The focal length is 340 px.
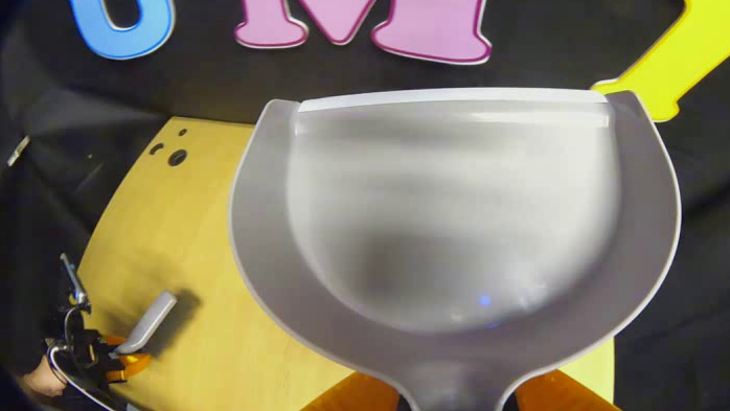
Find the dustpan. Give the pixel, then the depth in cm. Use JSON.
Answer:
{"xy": [451, 217], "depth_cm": 15.4}

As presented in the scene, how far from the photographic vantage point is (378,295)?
5.88 inches

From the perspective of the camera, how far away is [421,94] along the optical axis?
0.16 meters

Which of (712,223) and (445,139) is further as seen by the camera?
(712,223)

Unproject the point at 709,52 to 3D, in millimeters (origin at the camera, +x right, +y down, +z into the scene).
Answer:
(381, -214, 188)

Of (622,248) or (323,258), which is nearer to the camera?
(622,248)

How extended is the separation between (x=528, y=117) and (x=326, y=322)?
0.14m

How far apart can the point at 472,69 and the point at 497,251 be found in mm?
356

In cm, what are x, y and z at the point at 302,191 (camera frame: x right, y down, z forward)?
(-3.3, -0.8, 17.3)

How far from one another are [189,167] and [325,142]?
26.71 inches

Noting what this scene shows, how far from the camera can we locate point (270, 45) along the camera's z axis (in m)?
0.45

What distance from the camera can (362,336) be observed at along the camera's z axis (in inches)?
5.10

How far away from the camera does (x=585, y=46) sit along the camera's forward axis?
0.956ft

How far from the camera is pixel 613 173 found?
12.9cm

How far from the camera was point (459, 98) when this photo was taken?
15.4 cm

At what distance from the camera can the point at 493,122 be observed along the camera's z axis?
152 mm

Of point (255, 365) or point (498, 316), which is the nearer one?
point (498, 316)

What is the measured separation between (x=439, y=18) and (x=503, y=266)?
34.0 cm
